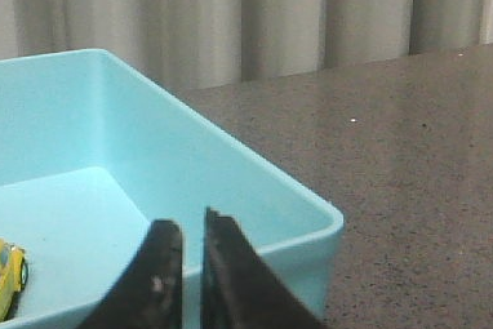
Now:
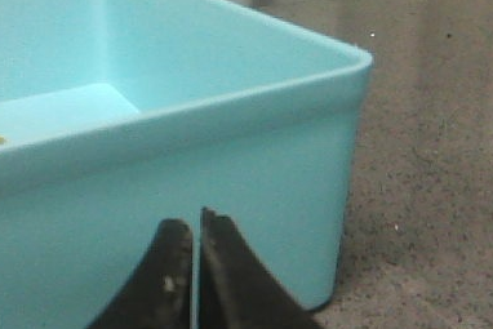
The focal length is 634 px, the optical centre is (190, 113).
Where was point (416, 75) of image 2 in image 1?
[391, 170]
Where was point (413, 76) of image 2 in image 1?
[389, 171]
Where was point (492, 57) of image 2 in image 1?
[463, 152]
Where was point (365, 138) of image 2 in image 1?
[342, 241]
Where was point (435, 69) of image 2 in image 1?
[410, 163]
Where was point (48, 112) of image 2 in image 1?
[44, 199]
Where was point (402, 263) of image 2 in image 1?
out of view
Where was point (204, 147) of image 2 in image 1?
hidden
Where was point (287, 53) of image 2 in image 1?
[270, 193]
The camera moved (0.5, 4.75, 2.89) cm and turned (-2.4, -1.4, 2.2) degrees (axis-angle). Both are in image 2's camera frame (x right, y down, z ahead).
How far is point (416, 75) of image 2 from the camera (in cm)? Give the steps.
In image 1: (391, 170)
Lens distortion: small
Corrected for the turn = (391, 170) rotated by (2.4, 1.4, -2.2) degrees = (409, 136)
Disparity in y = 136 - 75 = 61 px
Pixels from centre = 136 - 113 = 23 px
Depth = (focal length * move down - pixels from centre * move ahead) / disparity = (634 * 4.75 - 23 * 2.89) / 61 = (3011.5 - 66.47) / 61 = 2945.03 / 61 = 48.3 cm
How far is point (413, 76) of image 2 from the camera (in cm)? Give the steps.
In image 1: (389, 171)
Lens distortion: small
Corrected for the turn = (389, 171) rotated by (2.4, 1.4, -2.2) degrees = (407, 137)
Disparity in y = 137 - 76 = 61 px
Pixels from centre = 137 - 113 = 24 px
Depth = (focal length * move down - pixels from centre * move ahead) / disparity = (634 * 4.75 - 24 * 2.89) / 61 = (3011.5 - 69.36) / 61 = 2942.14 / 61 = 48.2 cm
